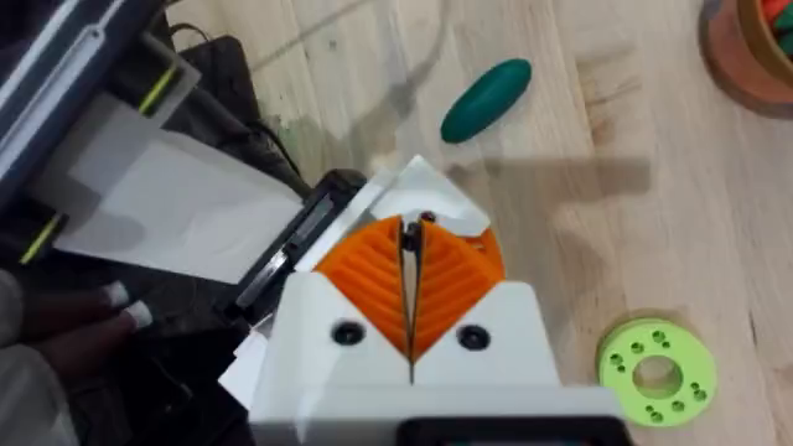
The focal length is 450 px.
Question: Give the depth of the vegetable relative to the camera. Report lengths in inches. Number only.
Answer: 14.2

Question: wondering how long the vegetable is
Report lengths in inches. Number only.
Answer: 3.6

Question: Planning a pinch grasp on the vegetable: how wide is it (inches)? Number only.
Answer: 1.4

